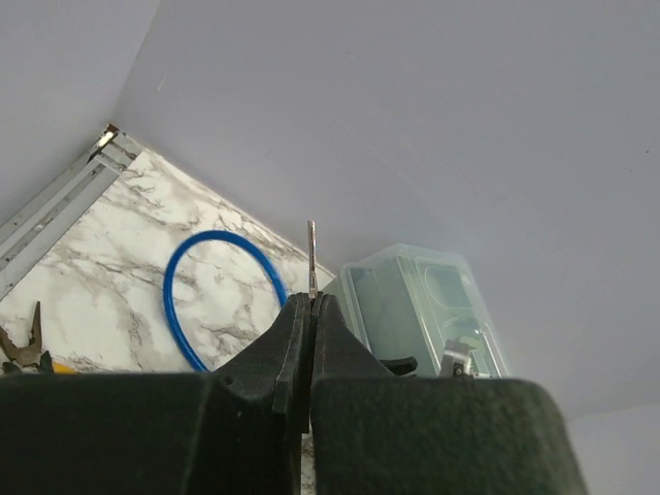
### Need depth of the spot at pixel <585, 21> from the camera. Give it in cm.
43.8 centimetres

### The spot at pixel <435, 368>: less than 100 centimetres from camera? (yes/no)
yes

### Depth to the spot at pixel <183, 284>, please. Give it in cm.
55.6 centimetres

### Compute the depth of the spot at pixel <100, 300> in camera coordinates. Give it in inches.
18.7 inches

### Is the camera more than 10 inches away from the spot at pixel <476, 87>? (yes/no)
yes

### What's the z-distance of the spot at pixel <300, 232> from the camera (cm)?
72.0 centimetres

